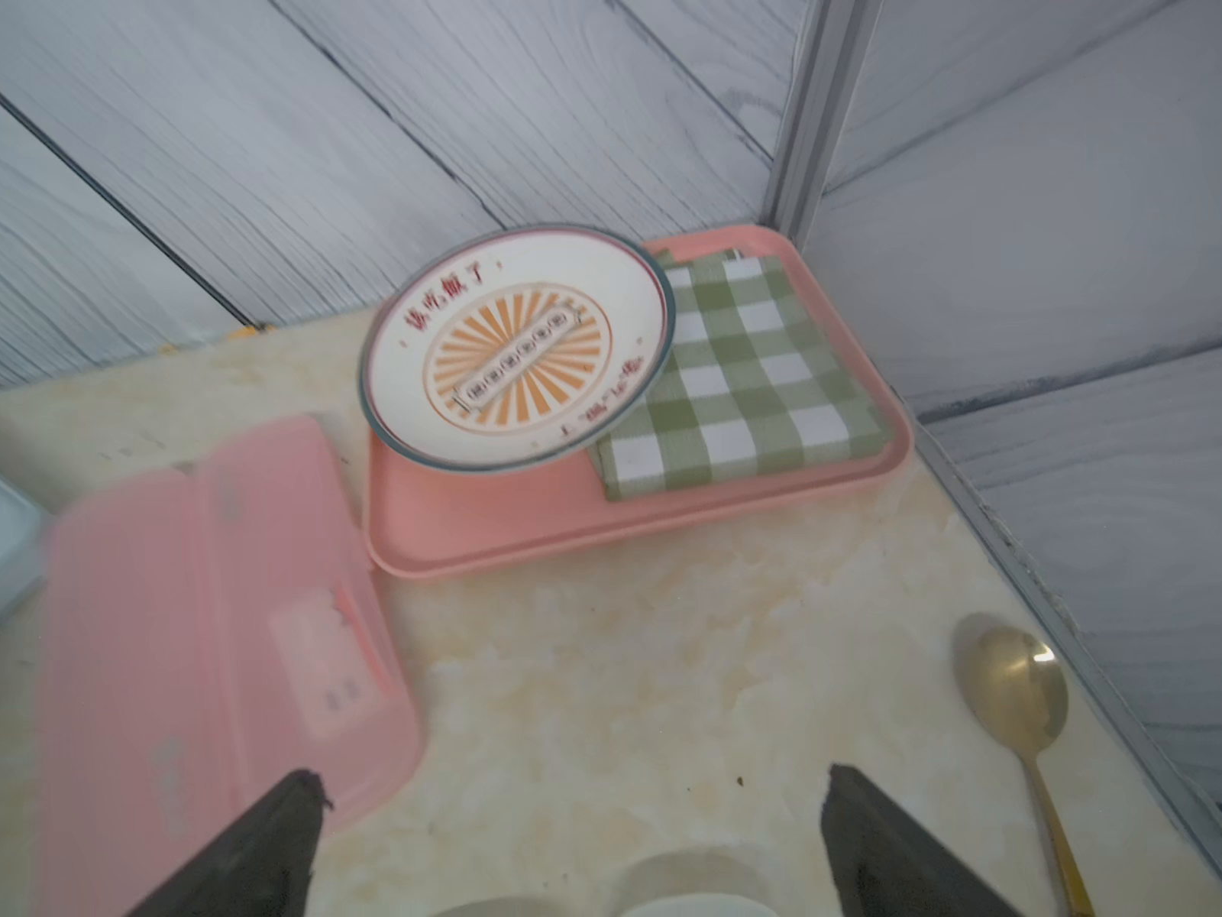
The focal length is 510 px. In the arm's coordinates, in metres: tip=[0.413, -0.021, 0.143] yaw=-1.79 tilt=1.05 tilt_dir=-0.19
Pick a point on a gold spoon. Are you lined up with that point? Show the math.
Gold spoon: at (1018, 698)
Going straight down, the gripper lands at: (596, 814)
Offset right in the picture ≈ 0.184 m
Offset up in the picture ≈ 0.041 m
Picture right, in the arm's axes = (cos(yaw), sin(yaw)) = (cos(-1.79), sin(-1.79)) = (-0.217, -0.976)
Picture up, in the arm's axes = (-sin(yaw), cos(yaw)) = (0.976, -0.217)
Move = offset right × picture right + offset up × picture up = 0.184 × (-0.217, -0.976) + 0.041 × (0.976, -0.217) = (0.000, -0.188) m
New position = tip + move = (0.413, -0.021) + (0.000, -0.188) = (0.413, -0.209) m
Length of the move = √(0.000² + (-0.188)²) = 0.188 m
Lined up (within 0.02 m)? 0.188 ≥ 0.02, so no
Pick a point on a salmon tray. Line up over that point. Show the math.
Salmon tray: at (525, 524)
Going straight down, the gripper lands at: (596, 814)
Offset right in the picture ≈ -0.035 m
Offset up in the picture ≈ 0.120 m
Picture right, in the arm's axes = (cos(yaw), sin(yaw)) = (cos(-1.79), sin(-1.79)) = (-0.217, -0.976)
Picture up, in the arm's axes = (-sin(yaw), cos(yaw)) = (0.976, -0.217)
Move = offset right × picture right + offset up × picture up = -0.035 × (-0.217, -0.976) + 0.120 × (0.976, -0.217) = (0.125, 0.008) m
New position = tip + move = (0.413, -0.021) + (0.125, 0.008) = (0.538, -0.013) m
Length of the move = √(0.125² + 0.008²) = 0.125 m
Lined up already (within 0.02 m)? 0.125 ≥ 0.02, so no
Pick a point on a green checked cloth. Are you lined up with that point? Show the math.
Green checked cloth: at (741, 380)
Going straight down, the gripper lands at: (596, 814)
Offset right in the picture ≈ 0.086 m
Offset up in the picture ≈ 0.194 m
Picture right, in the arm's axes = (cos(yaw), sin(yaw)) = (cos(-1.79), sin(-1.79)) = (-0.217, -0.976)
Picture up, in the arm's axes = (-sin(yaw), cos(yaw)) = (0.976, -0.217)
Move = offset right × picture right + offset up × picture up = 0.086 × (-0.217, -0.976) + 0.194 × (0.976, -0.217) = (0.171, -0.126) m
New position = tip + move = (0.413, -0.021) + (0.171, -0.126) = (0.584, -0.147) m
Length of the move = √(0.171² + (-0.126)²) = 0.212 m
Lined up (within 0.02 m)? 0.212 ≥ 0.02, so no
